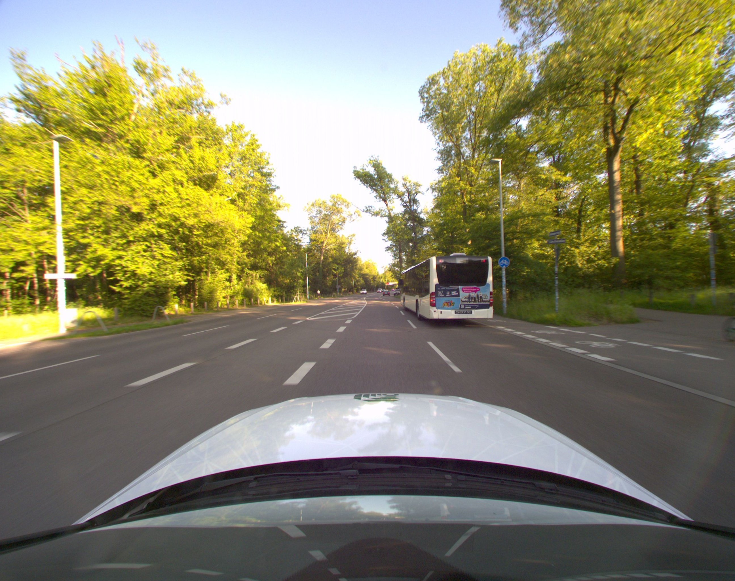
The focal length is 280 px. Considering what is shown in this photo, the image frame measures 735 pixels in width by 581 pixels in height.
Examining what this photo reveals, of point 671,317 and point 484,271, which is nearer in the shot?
point 484,271

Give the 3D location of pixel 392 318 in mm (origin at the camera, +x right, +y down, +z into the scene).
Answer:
(1144, 1654, 15460)

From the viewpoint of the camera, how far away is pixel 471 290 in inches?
400

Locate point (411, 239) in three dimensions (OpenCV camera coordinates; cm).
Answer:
(711, -887, 5031)

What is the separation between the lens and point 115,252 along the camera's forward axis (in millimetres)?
15581

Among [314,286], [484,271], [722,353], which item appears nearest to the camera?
[722,353]

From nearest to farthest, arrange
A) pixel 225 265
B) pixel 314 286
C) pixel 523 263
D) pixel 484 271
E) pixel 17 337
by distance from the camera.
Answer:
pixel 484 271 → pixel 17 337 → pixel 523 263 → pixel 225 265 → pixel 314 286

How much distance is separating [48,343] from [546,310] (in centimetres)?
1980

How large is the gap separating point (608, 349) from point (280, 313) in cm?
1899

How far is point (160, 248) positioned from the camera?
16073 mm

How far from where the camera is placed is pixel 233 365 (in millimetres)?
5970

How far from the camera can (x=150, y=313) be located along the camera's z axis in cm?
1710

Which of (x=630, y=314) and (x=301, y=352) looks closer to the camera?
(x=301, y=352)

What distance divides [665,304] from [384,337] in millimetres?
14935

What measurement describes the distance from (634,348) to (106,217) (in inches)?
897

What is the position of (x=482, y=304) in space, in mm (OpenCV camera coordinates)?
(4067, 569, 10149)

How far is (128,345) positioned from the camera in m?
8.57

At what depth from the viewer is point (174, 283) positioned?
17106 millimetres

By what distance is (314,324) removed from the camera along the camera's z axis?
1322cm

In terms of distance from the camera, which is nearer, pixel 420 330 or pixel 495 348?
pixel 495 348

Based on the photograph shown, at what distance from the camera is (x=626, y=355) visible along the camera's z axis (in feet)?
20.3

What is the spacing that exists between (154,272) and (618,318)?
23.5m

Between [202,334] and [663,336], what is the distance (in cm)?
1585
